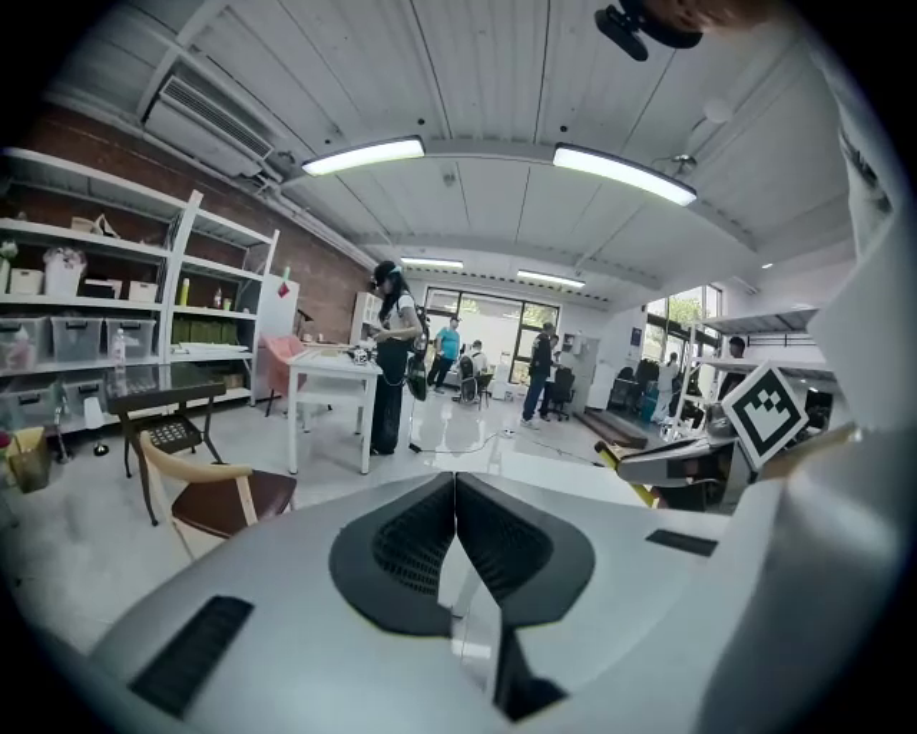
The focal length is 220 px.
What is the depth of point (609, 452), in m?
0.217
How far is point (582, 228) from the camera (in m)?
2.321
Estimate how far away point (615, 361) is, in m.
4.495
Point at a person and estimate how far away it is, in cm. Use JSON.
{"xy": [390, 357], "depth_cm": 163.3}
